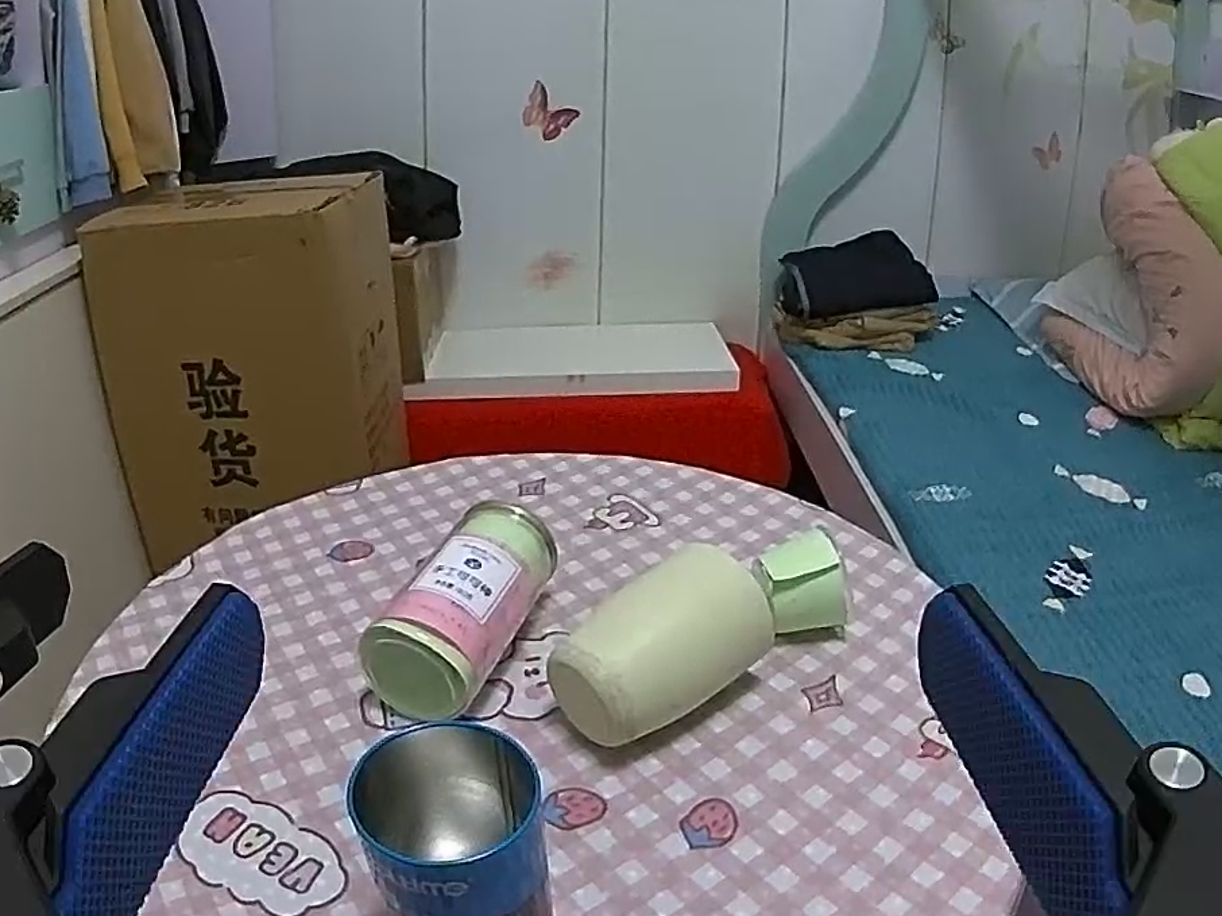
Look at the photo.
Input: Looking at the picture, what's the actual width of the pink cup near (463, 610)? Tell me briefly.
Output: Around 0.066 m across.
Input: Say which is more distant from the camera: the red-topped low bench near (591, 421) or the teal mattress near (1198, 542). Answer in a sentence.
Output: The red-topped low bench is the more distant one.
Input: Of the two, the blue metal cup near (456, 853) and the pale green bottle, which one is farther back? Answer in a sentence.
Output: The pale green bottle, it's more distant.
